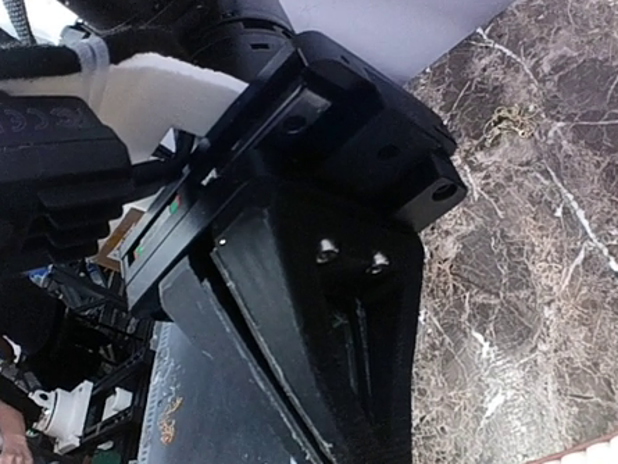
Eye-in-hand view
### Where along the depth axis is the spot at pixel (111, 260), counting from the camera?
about 0.864 m

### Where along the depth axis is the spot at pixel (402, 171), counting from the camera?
about 0.128 m

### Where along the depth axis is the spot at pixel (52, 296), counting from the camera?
about 2.450 m

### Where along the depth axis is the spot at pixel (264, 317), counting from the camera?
about 0.105 m

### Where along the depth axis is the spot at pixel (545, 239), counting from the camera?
about 0.329 m

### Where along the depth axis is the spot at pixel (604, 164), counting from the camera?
about 0.314 m

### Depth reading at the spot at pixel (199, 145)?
about 0.123 m

